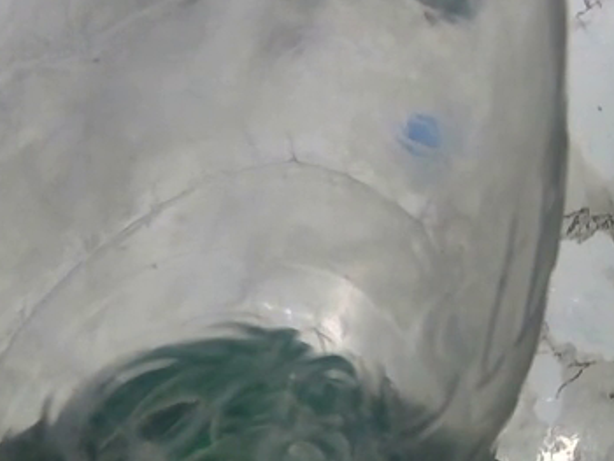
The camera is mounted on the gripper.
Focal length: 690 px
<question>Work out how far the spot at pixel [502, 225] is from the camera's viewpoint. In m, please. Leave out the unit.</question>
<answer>0.292</answer>
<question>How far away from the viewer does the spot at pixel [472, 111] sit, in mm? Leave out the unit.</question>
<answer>328</answer>
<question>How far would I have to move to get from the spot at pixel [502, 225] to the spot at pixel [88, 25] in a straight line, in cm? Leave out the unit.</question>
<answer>21.2</answer>
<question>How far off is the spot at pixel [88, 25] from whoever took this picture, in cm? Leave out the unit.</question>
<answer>33.3</answer>
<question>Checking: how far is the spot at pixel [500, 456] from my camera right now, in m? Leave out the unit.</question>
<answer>0.236</answer>
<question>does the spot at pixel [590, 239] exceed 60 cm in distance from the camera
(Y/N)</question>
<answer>N.</answer>
